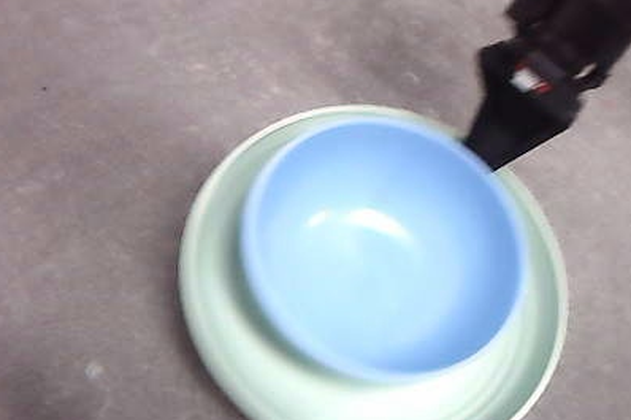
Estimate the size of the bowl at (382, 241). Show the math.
Actual size ~ 14.2 cm
Edge pixels: (328, 126), (435, 371)
Apparent size = sqrt((435 - 328)**2 + (371 - 126)**2) = 267 px
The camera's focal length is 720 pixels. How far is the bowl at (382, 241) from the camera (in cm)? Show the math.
Distance = focal length * actual size / apparent size = 720 * 14.2 / 267 = 38.3 cm
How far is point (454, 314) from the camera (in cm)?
39.9
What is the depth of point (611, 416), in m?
0.428
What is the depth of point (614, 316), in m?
0.472
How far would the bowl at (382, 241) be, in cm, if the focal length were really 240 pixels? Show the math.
Distance = focal length * actual size / apparent size = 240 * 14.2 / 267 = 12.8 cm
